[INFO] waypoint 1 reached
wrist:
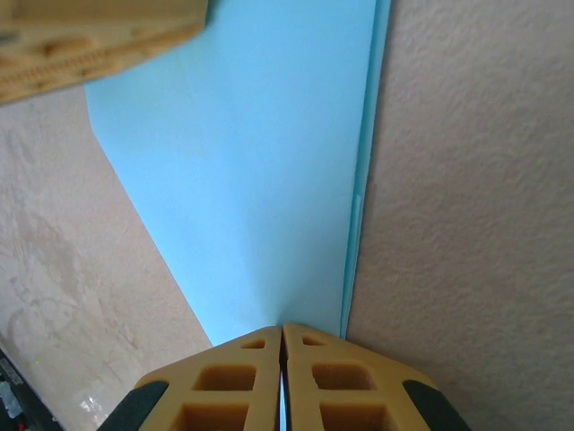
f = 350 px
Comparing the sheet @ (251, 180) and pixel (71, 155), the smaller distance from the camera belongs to the sheet @ (251, 180).
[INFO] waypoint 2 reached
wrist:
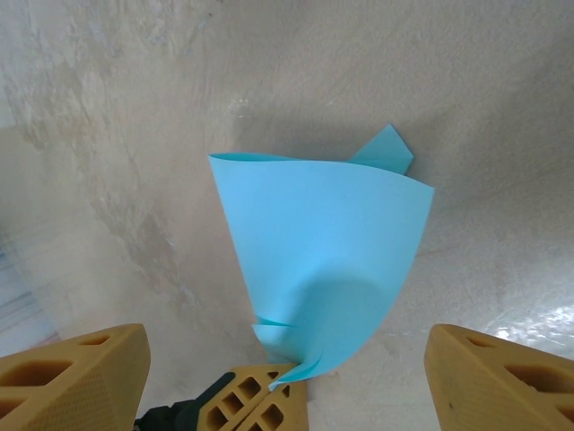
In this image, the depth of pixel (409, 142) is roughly 124 mm.
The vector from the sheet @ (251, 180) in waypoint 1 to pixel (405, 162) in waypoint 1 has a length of 36 mm.
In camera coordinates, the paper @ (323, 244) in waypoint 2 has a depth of 153 mm.
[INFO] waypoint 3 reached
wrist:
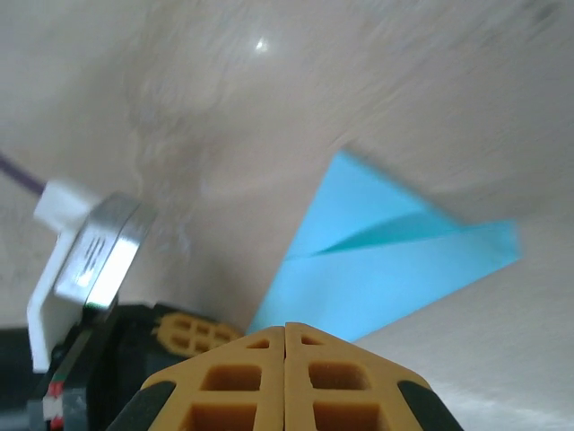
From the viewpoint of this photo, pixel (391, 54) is 150 mm away.
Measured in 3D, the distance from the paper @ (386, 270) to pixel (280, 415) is 112 mm.
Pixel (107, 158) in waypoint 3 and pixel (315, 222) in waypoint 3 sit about 206 mm from each other.
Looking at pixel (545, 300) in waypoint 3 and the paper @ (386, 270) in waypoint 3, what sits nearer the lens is pixel (545, 300) in waypoint 3.
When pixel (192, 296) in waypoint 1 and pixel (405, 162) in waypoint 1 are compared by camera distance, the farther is pixel (192, 296) in waypoint 1.
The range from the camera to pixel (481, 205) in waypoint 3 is 134 mm.
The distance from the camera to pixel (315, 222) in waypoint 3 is 178 mm.
